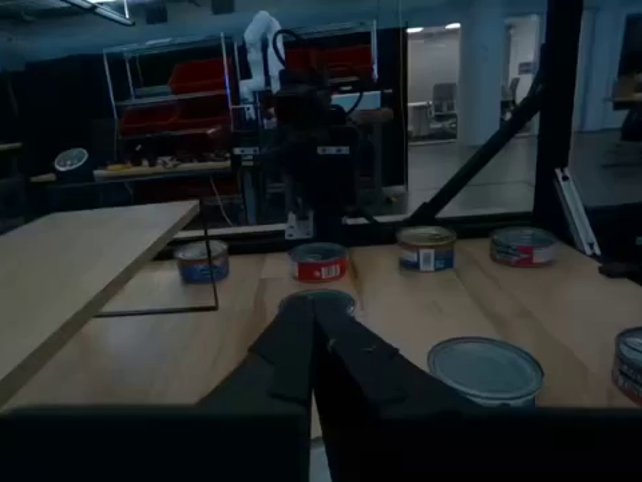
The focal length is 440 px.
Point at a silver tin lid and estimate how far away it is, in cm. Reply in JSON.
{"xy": [480, 366], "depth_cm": 34.7}
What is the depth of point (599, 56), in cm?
411.6
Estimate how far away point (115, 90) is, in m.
3.717
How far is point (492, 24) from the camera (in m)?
3.966
